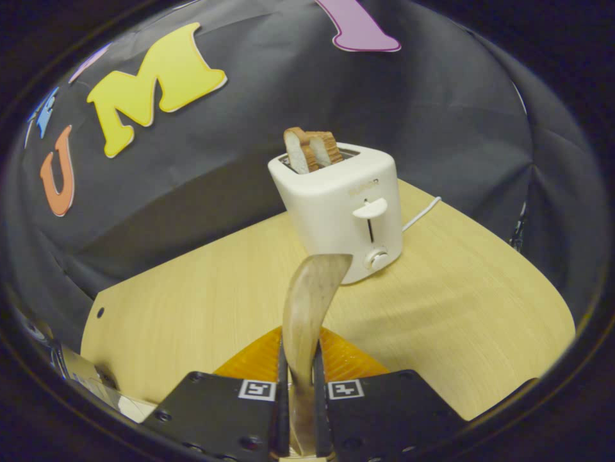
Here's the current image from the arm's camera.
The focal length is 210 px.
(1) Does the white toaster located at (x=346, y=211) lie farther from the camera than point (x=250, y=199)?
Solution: no
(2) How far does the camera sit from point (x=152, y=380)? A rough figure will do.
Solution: 0.18 m
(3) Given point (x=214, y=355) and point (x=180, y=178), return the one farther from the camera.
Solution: point (x=180, y=178)
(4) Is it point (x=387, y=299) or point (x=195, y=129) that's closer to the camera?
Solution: point (x=387, y=299)
